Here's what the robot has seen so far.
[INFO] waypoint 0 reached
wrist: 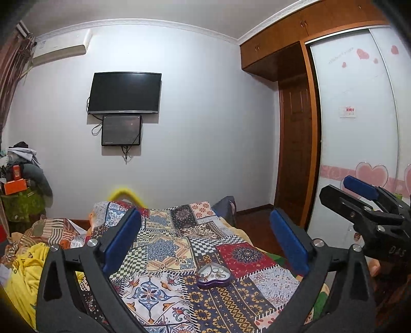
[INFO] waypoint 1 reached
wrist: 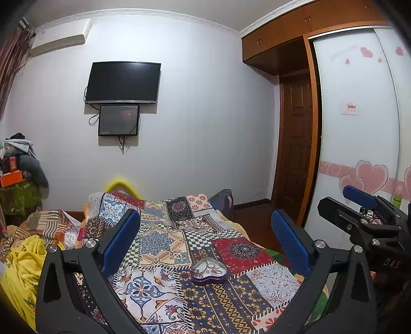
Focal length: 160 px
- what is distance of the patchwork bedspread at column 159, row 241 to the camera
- 51 centimetres.
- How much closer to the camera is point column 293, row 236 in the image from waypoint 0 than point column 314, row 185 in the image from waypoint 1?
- 100 centimetres.
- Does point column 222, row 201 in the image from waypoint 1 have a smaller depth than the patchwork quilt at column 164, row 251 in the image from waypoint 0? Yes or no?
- No.
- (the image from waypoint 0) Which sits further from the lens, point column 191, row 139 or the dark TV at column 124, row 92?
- Point column 191, row 139.
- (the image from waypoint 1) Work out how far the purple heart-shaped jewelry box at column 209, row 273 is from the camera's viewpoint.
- 37 centimetres.
